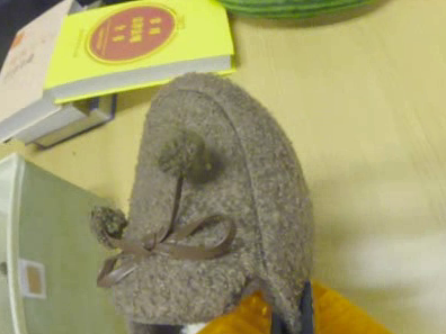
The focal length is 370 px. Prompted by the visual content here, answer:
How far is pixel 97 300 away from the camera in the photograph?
0.386 metres

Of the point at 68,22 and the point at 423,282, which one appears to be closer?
the point at 423,282

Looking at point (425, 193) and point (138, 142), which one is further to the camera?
point (138, 142)

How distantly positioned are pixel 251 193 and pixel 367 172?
0.821 feet

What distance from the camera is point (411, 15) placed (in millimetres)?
416

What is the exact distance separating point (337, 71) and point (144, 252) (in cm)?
37.1

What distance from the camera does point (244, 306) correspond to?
0.126 metres

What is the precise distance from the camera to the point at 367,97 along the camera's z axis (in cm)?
39.1

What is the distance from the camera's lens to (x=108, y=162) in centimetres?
52.7

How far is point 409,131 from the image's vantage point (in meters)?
0.352

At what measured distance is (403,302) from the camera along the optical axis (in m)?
0.284

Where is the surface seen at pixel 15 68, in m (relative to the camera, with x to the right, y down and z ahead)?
(-0.370, -0.186, 0.550)

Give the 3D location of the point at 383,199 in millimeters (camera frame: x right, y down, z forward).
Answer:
(155, 38, 334)

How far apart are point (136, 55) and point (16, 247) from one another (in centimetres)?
31.5

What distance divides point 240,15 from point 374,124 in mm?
277

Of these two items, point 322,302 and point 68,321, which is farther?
point 68,321

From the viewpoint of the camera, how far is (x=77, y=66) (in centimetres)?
47.3
